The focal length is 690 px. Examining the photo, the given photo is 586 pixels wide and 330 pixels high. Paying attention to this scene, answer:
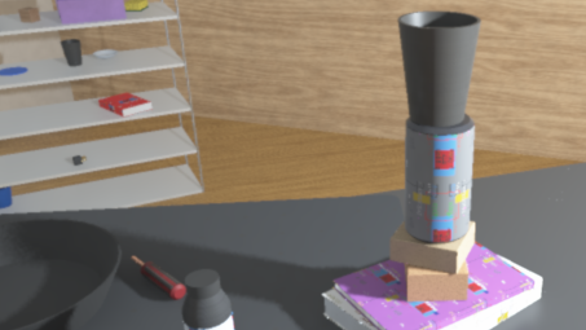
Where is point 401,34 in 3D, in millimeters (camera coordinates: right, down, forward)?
(97, -116, 607)

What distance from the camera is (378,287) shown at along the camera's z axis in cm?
71.0

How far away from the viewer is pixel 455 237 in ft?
2.167

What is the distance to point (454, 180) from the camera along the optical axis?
63.4cm

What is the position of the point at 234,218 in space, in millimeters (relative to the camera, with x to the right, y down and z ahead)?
(-77, 73, 957)

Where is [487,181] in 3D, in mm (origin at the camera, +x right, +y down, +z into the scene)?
(293, 24, 1009)

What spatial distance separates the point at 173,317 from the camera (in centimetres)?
75.6

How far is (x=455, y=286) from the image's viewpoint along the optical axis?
0.669 m

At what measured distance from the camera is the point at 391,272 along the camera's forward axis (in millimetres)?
735

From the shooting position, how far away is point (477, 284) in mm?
701

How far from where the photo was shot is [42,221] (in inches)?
35.02

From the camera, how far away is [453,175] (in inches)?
24.85
